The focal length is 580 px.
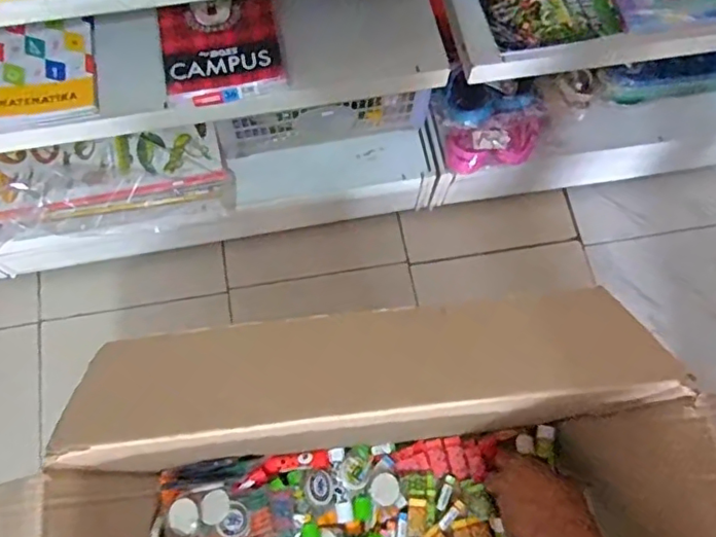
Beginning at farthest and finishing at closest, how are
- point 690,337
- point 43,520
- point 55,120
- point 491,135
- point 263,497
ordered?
point 690,337
point 491,135
point 55,120
point 263,497
point 43,520

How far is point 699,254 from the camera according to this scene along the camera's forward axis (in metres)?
1.339

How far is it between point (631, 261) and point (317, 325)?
1028 millimetres

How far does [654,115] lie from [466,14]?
50.0 cm

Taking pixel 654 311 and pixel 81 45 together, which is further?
pixel 654 311

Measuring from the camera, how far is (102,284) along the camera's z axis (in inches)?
48.56

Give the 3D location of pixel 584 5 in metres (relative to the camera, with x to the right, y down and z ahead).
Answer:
(0.373, -0.432, 0.963)

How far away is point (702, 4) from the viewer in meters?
0.960

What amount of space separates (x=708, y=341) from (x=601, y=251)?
0.953 ft

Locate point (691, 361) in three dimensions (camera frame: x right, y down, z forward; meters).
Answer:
(0.716, 0.200, 1.266)

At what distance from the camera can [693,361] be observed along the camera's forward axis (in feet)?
4.148

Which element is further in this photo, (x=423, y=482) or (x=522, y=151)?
(x=522, y=151)

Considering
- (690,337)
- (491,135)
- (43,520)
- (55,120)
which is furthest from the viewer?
(690,337)

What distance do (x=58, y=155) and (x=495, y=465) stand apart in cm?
92.9

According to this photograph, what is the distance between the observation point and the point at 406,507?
2.284 ft

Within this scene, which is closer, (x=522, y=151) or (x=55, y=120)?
(x=55, y=120)

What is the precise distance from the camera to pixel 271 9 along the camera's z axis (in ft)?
2.973

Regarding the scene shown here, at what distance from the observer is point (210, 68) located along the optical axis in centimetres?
87.8

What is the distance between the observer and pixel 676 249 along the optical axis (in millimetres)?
1339

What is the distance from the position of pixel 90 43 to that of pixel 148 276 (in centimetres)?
50.9

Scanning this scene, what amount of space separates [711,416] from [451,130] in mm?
763

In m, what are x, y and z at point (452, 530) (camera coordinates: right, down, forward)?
(0.111, 0.308, 0.692)

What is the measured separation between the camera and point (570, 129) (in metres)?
1.137
